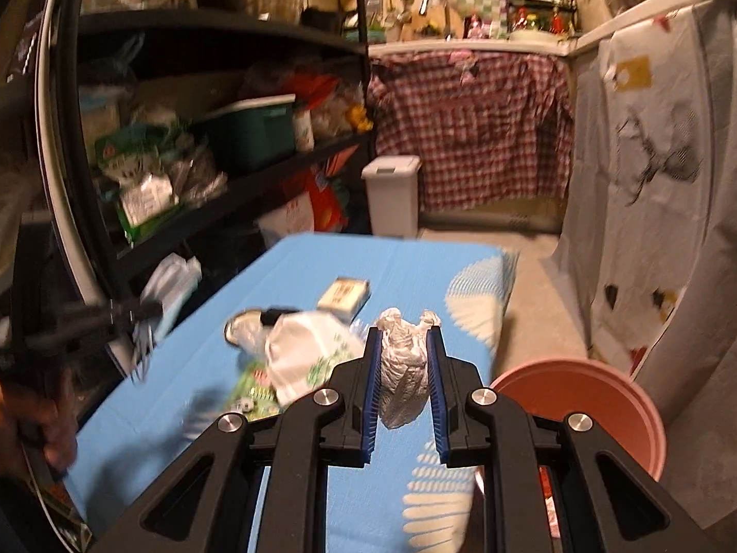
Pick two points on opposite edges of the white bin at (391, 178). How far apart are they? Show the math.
Actual size ≈ 19.0 cm
Edges: (367, 196), (417, 196)
Size in the image = 417 - 367 = 50 px
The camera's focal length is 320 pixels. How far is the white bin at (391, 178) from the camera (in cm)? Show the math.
Depth = focal length · actual size / size in the image = 320 · 19.0 / 50 = 121.6 cm
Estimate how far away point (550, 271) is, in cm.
107.3
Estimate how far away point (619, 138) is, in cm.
46.2
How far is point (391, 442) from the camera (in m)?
0.27
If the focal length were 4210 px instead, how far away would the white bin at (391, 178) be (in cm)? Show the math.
Depth = focal length · actual size / size in the image = 4210 · 19.0 / 50 = 1599.8 cm
